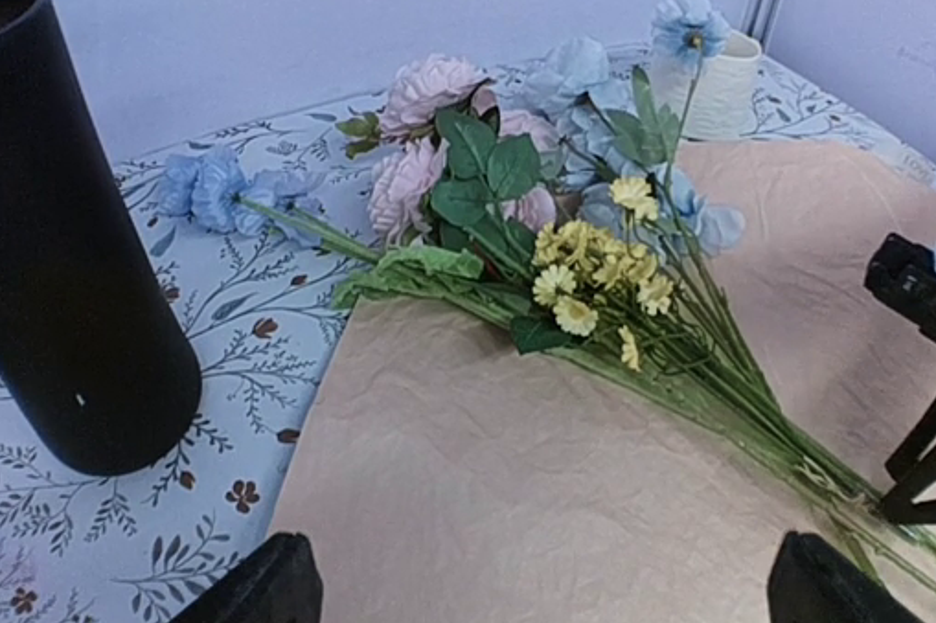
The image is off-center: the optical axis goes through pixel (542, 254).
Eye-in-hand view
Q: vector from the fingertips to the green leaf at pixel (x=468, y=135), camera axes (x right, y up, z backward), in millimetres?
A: [-43, 120, -259]
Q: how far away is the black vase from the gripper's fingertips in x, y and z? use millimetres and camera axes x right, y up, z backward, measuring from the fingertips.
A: [-177, 34, -91]
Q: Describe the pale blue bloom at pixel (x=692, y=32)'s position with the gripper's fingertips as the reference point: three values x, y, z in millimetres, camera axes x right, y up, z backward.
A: [110, 216, -340]
